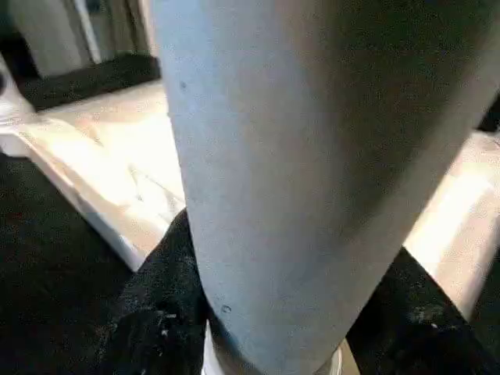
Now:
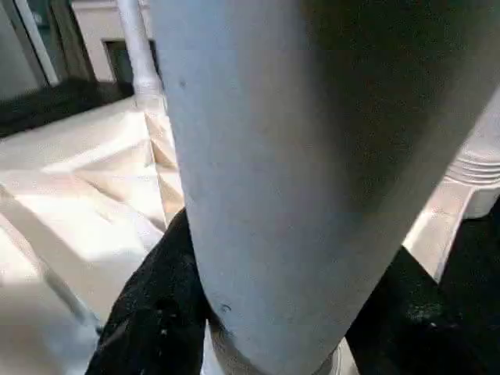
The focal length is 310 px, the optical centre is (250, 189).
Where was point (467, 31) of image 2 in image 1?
on the gripper
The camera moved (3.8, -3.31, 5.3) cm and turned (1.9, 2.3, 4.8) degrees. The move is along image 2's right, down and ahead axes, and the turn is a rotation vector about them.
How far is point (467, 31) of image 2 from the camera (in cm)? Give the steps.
Match in image 1: it moves with the camera, so can't triangulate
Estimated depth ≈ 3.5 cm
